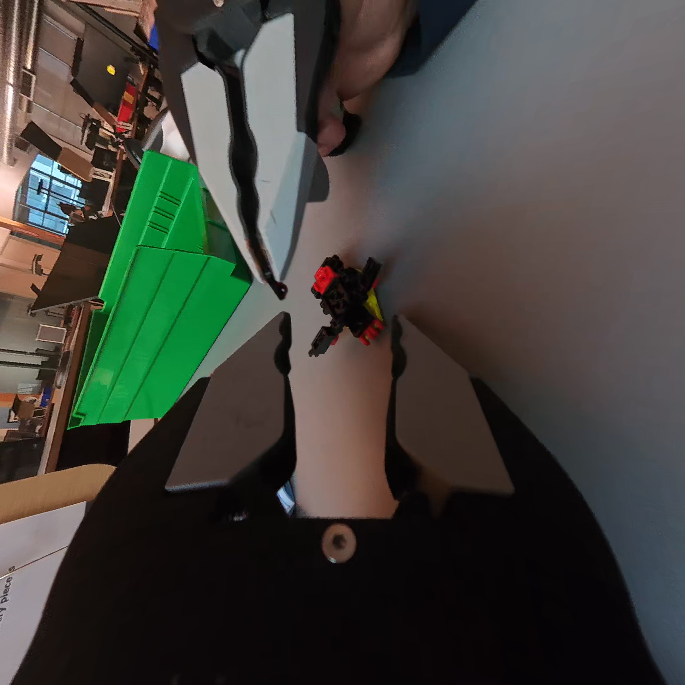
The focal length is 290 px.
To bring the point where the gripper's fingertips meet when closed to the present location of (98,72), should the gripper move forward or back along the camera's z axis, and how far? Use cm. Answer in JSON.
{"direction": "forward", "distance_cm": 383.5}

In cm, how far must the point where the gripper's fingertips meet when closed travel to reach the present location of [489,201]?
8.8

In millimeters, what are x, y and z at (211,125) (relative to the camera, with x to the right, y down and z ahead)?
(-62, -102, 135)

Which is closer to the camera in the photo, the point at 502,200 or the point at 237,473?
the point at 237,473

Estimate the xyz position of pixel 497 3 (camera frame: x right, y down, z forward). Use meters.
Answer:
(0.082, -0.181, 0.153)

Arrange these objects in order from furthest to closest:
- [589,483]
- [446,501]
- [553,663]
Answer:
[589,483]
[446,501]
[553,663]

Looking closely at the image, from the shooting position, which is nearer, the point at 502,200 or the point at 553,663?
the point at 553,663

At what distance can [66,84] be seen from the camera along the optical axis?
452.6cm

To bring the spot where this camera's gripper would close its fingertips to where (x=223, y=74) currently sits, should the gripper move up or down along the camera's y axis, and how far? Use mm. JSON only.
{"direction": "up", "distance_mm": 103}

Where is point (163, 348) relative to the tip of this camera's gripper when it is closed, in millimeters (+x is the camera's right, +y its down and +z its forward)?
(-194, 21, 160)

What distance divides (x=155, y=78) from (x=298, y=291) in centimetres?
585.4

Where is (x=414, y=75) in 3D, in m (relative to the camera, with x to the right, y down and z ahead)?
(0.047, -0.175, 0.188)

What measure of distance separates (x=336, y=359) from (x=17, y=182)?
7.526 meters

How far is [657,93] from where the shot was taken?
0.099 meters

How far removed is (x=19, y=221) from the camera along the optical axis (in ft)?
16.269

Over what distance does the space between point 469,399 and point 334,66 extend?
0.611 feet

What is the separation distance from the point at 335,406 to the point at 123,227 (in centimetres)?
41.0

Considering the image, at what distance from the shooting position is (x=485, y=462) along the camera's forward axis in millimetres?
67

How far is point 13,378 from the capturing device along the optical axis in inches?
190.28

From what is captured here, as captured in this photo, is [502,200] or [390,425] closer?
[390,425]

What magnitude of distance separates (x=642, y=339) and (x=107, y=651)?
142mm

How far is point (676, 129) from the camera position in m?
0.094

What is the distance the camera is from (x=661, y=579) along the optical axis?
0.255 ft

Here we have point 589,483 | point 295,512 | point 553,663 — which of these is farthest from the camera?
point 295,512

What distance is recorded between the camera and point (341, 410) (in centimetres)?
17.5

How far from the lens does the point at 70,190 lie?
4.950 metres
